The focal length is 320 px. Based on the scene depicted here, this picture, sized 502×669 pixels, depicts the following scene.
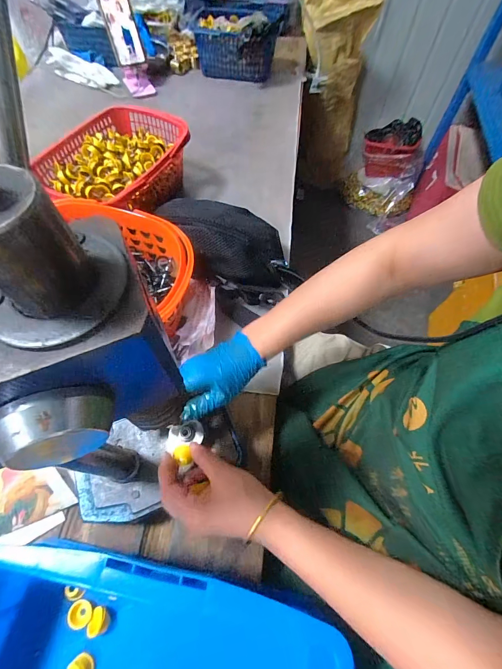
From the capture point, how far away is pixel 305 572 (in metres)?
0.283

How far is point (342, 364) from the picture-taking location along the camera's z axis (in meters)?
0.513

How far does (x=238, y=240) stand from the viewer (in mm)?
527

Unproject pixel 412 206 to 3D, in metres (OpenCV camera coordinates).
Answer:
(0.697, -0.554, 1.379)

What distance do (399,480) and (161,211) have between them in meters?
0.505

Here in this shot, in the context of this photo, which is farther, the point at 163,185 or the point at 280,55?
the point at 280,55

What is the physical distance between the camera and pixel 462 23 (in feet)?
3.530

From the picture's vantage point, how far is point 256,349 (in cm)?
38.5

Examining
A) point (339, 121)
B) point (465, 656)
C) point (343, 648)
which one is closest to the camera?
point (465, 656)

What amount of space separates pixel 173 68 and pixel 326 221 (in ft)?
2.847

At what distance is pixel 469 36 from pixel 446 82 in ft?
0.434

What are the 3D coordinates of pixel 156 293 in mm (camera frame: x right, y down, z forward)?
(-143, -62, 482)

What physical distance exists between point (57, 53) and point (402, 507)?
49.00 inches

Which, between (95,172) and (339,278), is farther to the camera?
(95,172)

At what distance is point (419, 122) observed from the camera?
4.322ft

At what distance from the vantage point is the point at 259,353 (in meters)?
0.384

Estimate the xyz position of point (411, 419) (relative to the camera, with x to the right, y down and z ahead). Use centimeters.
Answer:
(16.5, 8.8, 32.8)

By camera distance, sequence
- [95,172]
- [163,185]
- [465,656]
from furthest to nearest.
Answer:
[163,185] → [95,172] → [465,656]

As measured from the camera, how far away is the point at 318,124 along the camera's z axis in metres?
1.309

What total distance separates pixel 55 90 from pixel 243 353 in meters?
0.987

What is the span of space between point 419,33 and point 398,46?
7.0 cm

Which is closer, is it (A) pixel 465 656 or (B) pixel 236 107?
(A) pixel 465 656

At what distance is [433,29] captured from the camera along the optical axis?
1.080 metres
